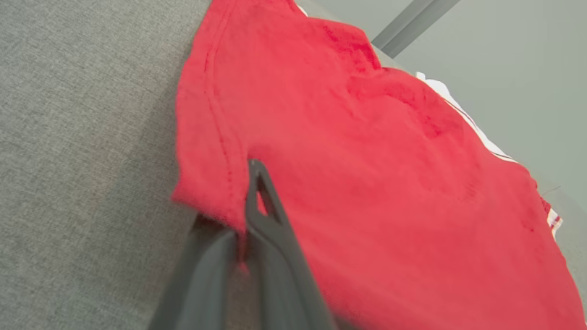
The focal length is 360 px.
the point at (21, 119) observed depth: 12.9 centimeters.
the point at (559, 8) / the point at (104, 229) distance: 84.7 centimeters.
the point at (21, 119) → the point at (32, 210) length: 4.0 centimeters.
distance the point at (88, 94) to the point at (82, 206): 5.7 centimeters.
the point at (474, 199) depth from viewpoint: 29.2 centimeters.
more distant of the point at (88, 94) / the point at (82, 206): The point at (88, 94).
